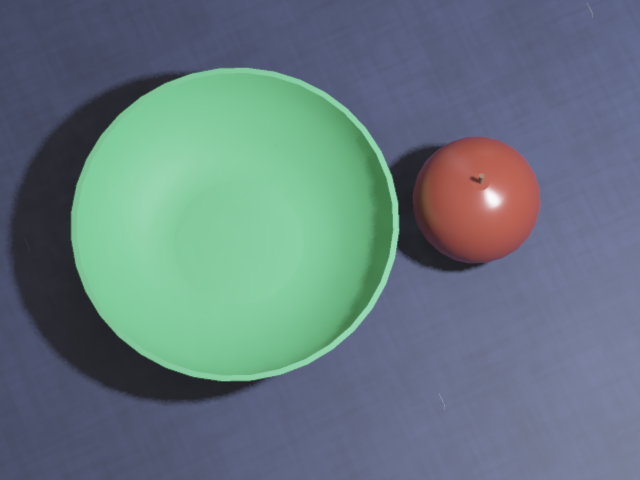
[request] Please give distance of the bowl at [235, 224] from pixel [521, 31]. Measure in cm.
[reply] Approximately 20.4 centimeters.
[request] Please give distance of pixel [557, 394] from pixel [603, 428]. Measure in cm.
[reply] Approximately 3.1 centimeters.
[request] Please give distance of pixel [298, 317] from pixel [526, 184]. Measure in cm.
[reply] Approximately 14.7 centimeters.
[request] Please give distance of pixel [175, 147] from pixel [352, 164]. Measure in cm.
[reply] Approximately 10.2 centimeters.
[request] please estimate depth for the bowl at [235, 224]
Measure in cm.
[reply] Maybe 118.1 centimeters.
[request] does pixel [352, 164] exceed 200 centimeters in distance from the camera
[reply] Nope
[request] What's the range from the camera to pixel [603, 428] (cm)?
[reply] 115.0 centimeters from the camera.
